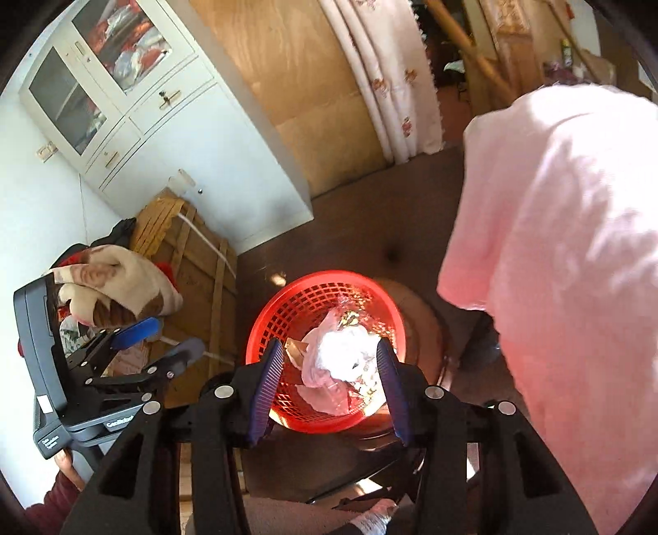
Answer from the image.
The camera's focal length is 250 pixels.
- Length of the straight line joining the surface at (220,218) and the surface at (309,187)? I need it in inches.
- Around 24.3 in.
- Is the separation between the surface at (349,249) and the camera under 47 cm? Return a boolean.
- False
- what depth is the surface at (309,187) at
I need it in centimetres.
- I'd estimate 153.3 cm.
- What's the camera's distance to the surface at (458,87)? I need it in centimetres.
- I'd estimate 183.7 cm.
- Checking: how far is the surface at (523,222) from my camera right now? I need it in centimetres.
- I'd estimate 12.1 cm.
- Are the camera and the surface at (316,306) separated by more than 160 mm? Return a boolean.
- True
